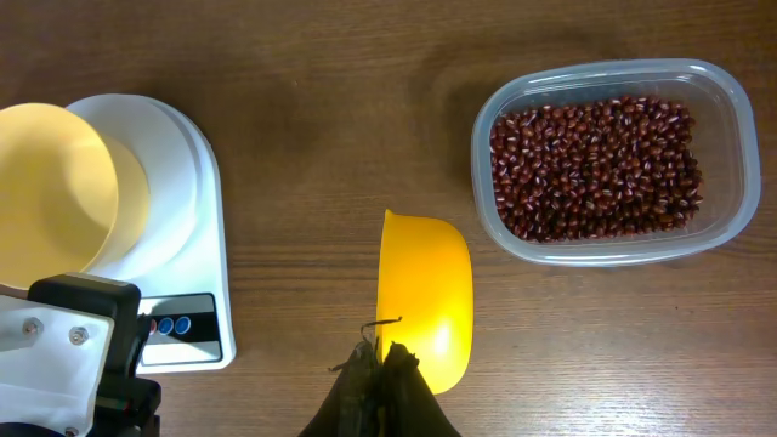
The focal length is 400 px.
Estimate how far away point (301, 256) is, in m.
0.322
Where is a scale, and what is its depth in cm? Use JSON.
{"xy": [174, 265], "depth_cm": 30.5}
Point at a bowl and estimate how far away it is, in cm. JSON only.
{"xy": [688, 80], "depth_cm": 23.9}
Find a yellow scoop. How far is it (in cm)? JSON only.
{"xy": [74, 187], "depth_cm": 29.6}
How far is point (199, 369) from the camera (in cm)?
31.1
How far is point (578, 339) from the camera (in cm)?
30.2
